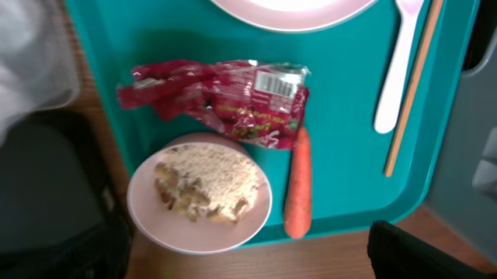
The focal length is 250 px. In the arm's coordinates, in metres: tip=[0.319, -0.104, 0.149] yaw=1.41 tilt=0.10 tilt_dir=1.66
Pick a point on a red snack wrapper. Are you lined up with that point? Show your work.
Red snack wrapper: at (244, 95)
Going straight down, the gripper lands at: (234, 115)
Error right in the picture ≈ 0.008 m
Error up in the picture ≈ 0.017 m
Picture right, in the arm's axes = (cos(yaw), sin(yaw)) = (cos(1.41), sin(1.41)) = (0.160, 0.987)
Picture up, in the arm's axes = (-sin(yaw), cos(yaw)) = (-0.987, 0.160)
Move = error right · picture right + error up · picture up = 0.008 · (0.160, 0.987) + 0.017 · (-0.987, 0.160) = (-0.015, 0.011) m
New position = tip + move = (0.319, -0.104) + (-0.015, 0.011) = (0.304, -0.093) m
Distance to move = √((-0.015)² + 0.011²) = 0.019 m
Lined up (within 0.02 m)? 0.019 < 0.02, so yes
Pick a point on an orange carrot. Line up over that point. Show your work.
Orange carrot: at (299, 197)
Going straight down, the gripper lands at: (234, 115)
Error right in the picture ≈ 0.064 m
Error up in the picture ≈ -0.087 m
Picture right, in the arm's axes = (cos(yaw), sin(yaw)) = (cos(1.41), sin(1.41)) = (0.160, 0.987)
Picture up, in the arm's axes = (-sin(yaw), cos(yaw)) = (-0.987, 0.160)
Move = error right · picture right + error up · picture up = 0.064 · (0.160, 0.987) + (-0.087) · (-0.987, 0.160) = (0.096, 0.049) m
New position = tip + move = (0.319, -0.104) + (0.096, 0.049) = (0.415, -0.055) m
Distance to move = √(0.096² + 0.049²) = 0.108 m
Lined up before the move (within 0.02 m)? 0.108 ≥ 0.02, so no
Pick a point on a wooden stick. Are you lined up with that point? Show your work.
Wooden stick: at (430, 26)
Going straight down, the gripper lands at: (234, 115)
Error right in the picture ≈ 0.162 m
Error up in the picture ≈ 0.071 m
Picture right, in the arm's axes = (cos(yaw), sin(yaw)) = (cos(1.41), sin(1.41)) = (0.160, 0.987)
Picture up, in the arm's axes = (-sin(yaw), cos(yaw)) = (-0.987, 0.160)
Move = error right · picture right + error up · picture up = 0.162 · (0.160, 0.987) + 0.071 · (-0.987, 0.160) = (-0.044, 0.171) m
New position = tip + move = (0.319, -0.104) + (-0.044, 0.171) = (0.275, 0.067) m
Distance to move = √((-0.044)² + 0.171²) = 0.177 m
Lined up (within 0.02 m)? 0.177 ≥ 0.02, so no
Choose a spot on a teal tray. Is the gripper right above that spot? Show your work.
Teal tray: at (135, 32)
Going straight down, the gripper lands at: (234, 115)
Error right in the picture ≈ -0.074 m
Error up in the picture ≈ 0.065 m
Picture right, in the arm's axes = (cos(yaw), sin(yaw)) = (cos(1.41), sin(1.41)) = (0.160, 0.987)
Picture up, in the arm's axes = (-sin(yaw), cos(yaw)) = (-0.987, 0.160)
Move = error right · picture right + error up · picture up = -0.074 · (0.160, 0.987) + 0.065 · (-0.987, 0.160) = (-0.076, -0.063) m
New position = tip + move = (0.319, -0.104) + (-0.076, -0.063) = (0.243, -0.167) m
Distance to move = √((-0.076)² + (-0.063)²) = 0.099 m
Lined up (within 0.02 m)? 0.099 ≥ 0.02, so no
